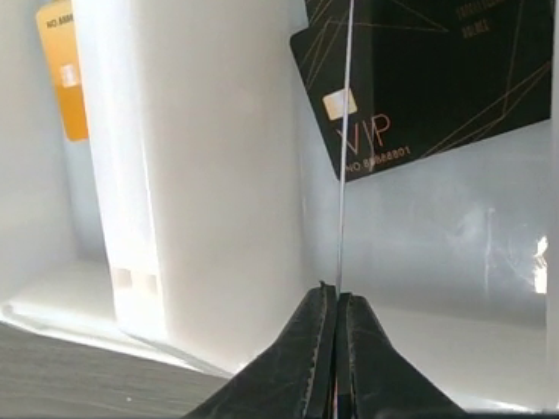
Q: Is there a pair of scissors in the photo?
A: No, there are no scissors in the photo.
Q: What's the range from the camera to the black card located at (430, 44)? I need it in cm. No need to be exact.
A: 20 cm
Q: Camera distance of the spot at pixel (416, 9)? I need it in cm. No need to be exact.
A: 20 cm
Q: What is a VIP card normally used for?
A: It is normally used to show membership and get special benefits or services.
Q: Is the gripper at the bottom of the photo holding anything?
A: No card or other object can be seen held in the gripper.
